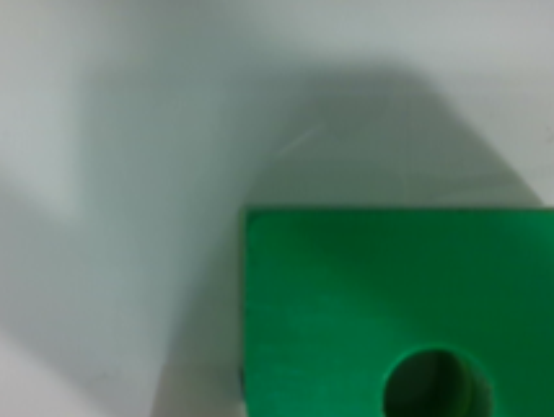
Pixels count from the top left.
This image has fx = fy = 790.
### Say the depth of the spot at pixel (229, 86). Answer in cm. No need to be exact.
15 cm

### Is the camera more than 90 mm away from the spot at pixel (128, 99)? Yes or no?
yes

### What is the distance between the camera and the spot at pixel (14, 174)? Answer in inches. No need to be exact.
6 in

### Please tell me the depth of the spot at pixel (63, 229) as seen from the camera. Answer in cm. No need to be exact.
15 cm

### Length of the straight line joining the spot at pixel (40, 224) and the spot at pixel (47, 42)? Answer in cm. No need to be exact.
3 cm

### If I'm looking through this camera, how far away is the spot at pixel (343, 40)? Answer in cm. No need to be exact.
15 cm

